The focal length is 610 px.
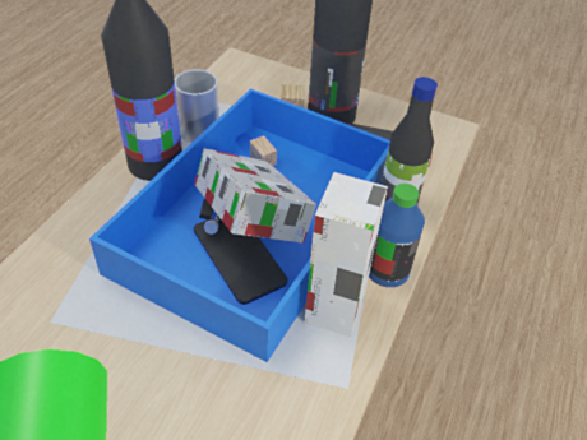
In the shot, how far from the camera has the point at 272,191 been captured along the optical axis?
29.93 inches

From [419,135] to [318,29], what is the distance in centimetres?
26.1

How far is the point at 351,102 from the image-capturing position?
1021 mm

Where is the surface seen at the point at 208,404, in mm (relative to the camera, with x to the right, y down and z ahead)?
(-97, 211, 711)

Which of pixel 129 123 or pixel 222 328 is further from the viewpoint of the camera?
pixel 129 123

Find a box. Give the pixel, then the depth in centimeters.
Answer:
(342, 251), 66.4 centimeters

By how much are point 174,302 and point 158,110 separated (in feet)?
0.90

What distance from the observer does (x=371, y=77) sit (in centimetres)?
228.5

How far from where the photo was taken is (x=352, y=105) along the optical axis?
1.03 m

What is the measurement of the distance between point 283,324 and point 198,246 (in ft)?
0.62

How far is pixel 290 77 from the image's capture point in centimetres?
115.5

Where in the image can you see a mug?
[197, 105]

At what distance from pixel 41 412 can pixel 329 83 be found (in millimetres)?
718

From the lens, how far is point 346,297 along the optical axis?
0.72 m

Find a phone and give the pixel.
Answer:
[241,263]

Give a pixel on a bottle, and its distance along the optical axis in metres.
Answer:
(411,140), 0.803 metres

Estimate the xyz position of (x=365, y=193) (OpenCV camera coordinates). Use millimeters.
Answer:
(79, -30, 660)

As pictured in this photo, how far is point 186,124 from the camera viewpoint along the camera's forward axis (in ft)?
3.23

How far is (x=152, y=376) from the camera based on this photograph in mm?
732
